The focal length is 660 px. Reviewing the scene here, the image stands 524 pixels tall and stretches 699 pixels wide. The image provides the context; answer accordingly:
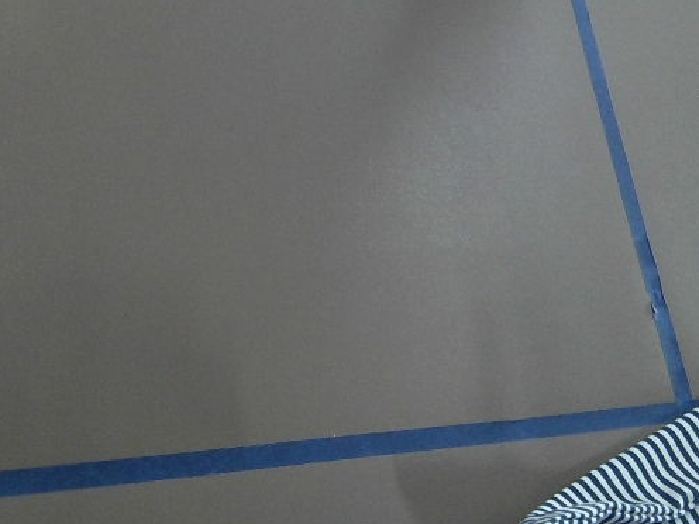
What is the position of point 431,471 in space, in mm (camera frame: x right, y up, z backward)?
(37, -93, -288)

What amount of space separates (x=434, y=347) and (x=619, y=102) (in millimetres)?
192

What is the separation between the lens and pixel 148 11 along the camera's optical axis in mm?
341

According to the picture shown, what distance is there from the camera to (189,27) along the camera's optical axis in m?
0.34

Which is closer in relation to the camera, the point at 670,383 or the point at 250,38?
the point at 670,383

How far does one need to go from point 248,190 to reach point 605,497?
0.22 meters

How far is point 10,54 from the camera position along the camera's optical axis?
12.55 inches

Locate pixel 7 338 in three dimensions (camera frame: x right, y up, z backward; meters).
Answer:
(-0.140, -0.032, -0.275)

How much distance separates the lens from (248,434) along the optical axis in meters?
0.28

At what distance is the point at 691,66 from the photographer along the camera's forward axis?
1.310ft

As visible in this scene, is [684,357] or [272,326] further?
[684,357]

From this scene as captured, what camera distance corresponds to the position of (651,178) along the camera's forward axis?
1.197 feet

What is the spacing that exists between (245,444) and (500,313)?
0.14m

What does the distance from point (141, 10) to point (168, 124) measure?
0.219 feet

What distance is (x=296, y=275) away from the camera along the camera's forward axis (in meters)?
0.31

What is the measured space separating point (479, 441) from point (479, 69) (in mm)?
204

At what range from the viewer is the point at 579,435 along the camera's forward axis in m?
0.31

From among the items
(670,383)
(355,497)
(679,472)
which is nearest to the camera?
(355,497)

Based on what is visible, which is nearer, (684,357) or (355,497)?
(355,497)

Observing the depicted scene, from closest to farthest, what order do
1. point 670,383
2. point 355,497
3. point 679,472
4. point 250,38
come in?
1. point 355,497
2. point 679,472
3. point 670,383
4. point 250,38

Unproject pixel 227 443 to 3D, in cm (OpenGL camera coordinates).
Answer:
(-5.1, -7.6, -27.7)

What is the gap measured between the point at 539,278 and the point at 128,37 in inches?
9.40

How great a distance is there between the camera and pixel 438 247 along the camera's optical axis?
12.82 inches
